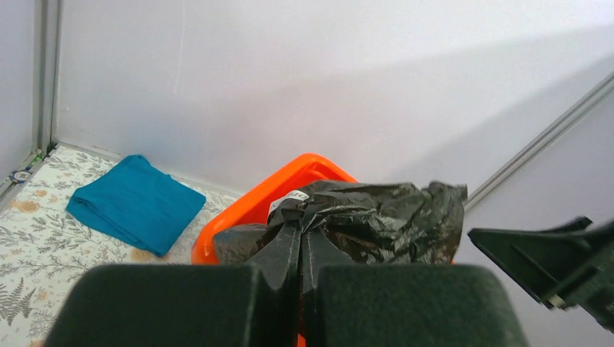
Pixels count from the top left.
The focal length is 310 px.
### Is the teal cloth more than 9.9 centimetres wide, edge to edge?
yes

